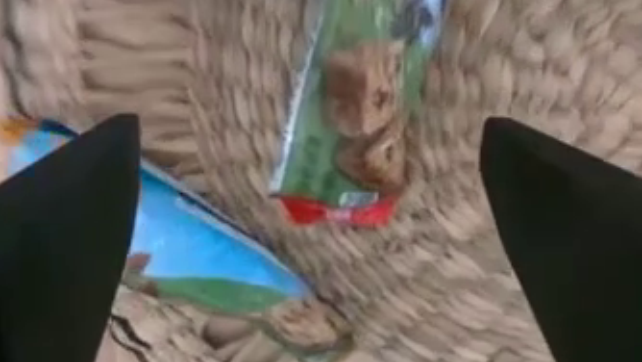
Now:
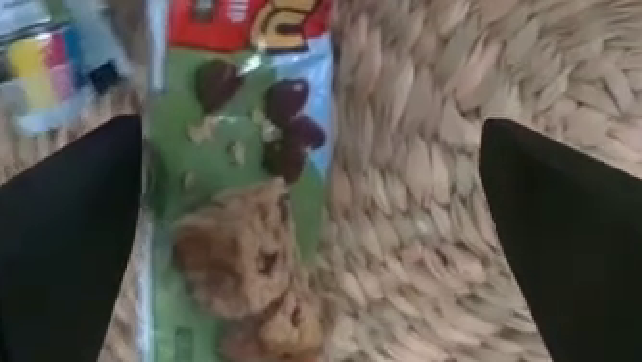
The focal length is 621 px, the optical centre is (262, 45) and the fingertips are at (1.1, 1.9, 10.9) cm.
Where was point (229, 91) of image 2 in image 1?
out of view
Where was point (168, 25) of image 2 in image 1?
out of view
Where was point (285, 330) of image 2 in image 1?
[381, 158]
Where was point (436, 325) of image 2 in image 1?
[482, 197]
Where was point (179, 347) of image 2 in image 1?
[308, 152]
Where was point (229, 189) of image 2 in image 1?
[367, 39]
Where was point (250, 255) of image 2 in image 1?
[371, 90]
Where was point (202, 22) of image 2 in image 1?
out of view
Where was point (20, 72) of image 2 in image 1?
out of view
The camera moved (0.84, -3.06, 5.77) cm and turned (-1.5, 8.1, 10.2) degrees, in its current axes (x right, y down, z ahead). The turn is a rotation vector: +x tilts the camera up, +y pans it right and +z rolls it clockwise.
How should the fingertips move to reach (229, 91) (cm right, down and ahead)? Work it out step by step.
In image 1: out of view, so can't triangulate
Depth ≈ 9.3 cm
Right of the camera = (x − centre x) × depth ÷ focal length = (229 − 262) × 9.3 ÷ 621 = -0.5 cm
Down from the camera = (y − centre y) × depth ÷ focal length = (91 − 45) × 9.3 ÷ 621 = 0.7 cm
Offset = (right, down, depth) − fingertips = (-0.5, 0.7, 9.3) − (1.1, 1.9, 10.9) = (-1.6, -1.2, -1.6) cm
Between the fingers? maybe
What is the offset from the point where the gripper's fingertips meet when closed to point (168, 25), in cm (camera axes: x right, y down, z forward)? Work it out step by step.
In image 1: out of view, so can't triangulate
Depth ≈ 9.0 cm
Right of the camera = (x − centre x) × depth ÷ focal length = (168 − 262) × 9.0 ÷ 621 = -1.4 cm
Down from the camera = (y − centre y) × depth ÷ focal length = (25 − 45) × 9.0 ÷ 621 = -0.3 cm
Offset = (right, down, depth) − fingertips = (-1.4, -0.3, 9.0) − (1.1, 1.9, 10.9) = (-2.5, -2.2, -1.9) cm
Between the fingers? no
